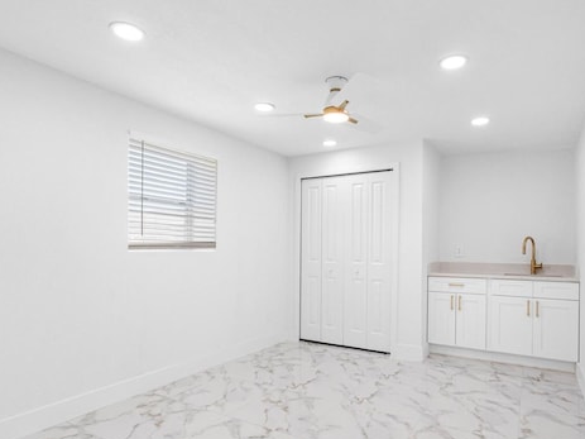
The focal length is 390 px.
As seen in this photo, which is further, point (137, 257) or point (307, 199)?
point (307, 199)

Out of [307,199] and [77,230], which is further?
[307,199]

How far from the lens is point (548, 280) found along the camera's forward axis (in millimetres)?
3750

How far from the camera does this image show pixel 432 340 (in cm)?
428

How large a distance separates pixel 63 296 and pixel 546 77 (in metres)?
3.71

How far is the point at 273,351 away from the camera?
4588mm

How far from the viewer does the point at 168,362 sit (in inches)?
141

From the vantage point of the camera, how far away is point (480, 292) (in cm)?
410

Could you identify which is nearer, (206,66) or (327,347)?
(206,66)

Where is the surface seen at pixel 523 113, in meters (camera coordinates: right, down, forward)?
(2.04, -0.93, 3.31)

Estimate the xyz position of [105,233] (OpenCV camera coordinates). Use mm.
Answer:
(-1429, 116, 3169)

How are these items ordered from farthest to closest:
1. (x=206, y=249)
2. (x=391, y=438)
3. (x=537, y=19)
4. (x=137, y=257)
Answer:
(x=206, y=249) → (x=137, y=257) → (x=391, y=438) → (x=537, y=19)

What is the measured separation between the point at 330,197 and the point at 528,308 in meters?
2.54

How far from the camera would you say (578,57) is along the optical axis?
91.3 inches

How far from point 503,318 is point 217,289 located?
306 centimetres

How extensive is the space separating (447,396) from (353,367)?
1.08m

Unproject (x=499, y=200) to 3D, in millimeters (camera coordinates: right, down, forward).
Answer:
(2597, -235, 4671)

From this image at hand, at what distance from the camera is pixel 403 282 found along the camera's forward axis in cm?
426

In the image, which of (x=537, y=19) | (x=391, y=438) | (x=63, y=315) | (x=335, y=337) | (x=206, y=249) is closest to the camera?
(x=537, y=19)

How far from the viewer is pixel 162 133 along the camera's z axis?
365 centimetres

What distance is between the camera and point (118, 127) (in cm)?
331

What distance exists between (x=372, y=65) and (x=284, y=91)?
753 millimetres

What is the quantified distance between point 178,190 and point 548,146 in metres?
4.07
